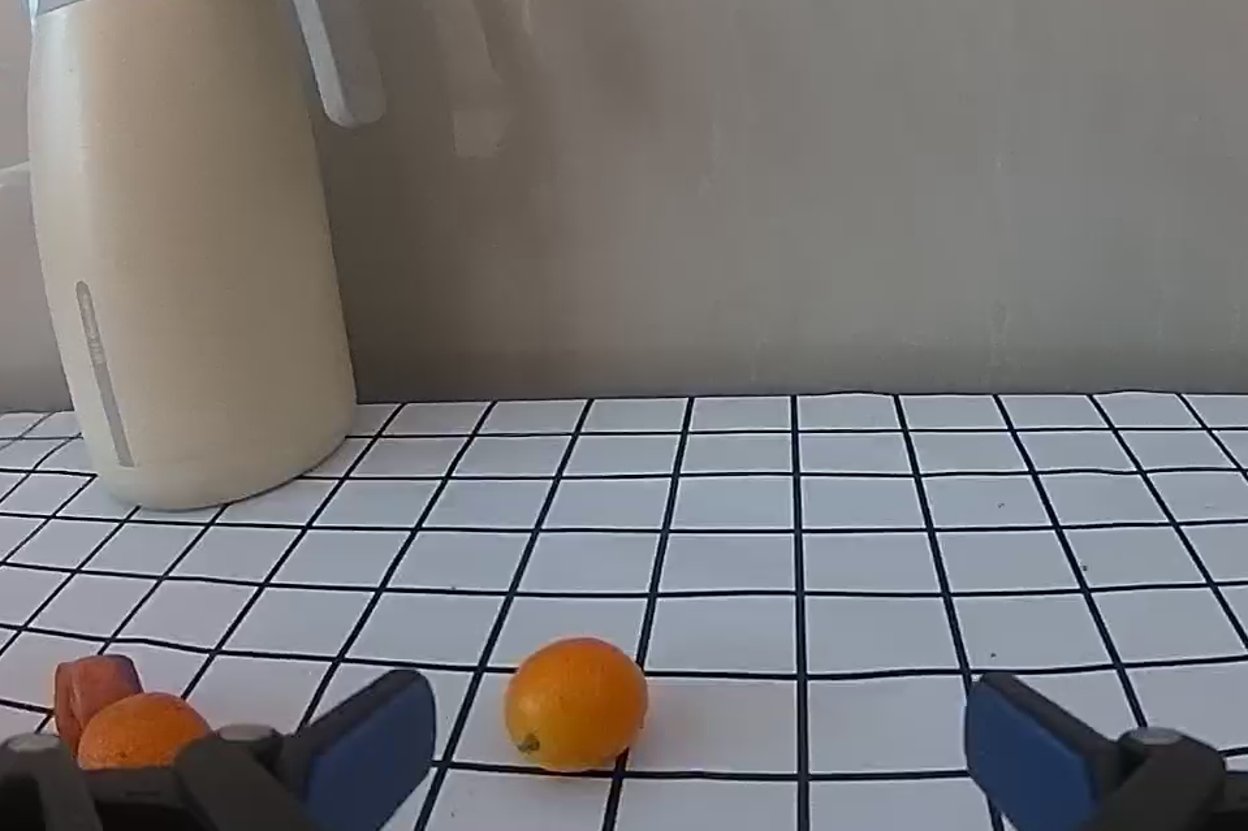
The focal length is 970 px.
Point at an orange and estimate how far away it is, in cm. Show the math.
Position in the image: (579, 696)
Edges: (505, 704), (646, 704)
Apparent size = 646 - 505 = 141 px
True size ≈ 3.5 cm
Distance from the camera = focal length * true size / apparent size = 970 * 3.5 / 141 = 24.1 cm
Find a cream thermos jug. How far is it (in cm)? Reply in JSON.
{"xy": [181, 226], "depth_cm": 32.5}
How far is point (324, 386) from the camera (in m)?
0.395
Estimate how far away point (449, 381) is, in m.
0.486
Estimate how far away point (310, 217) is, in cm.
37.0
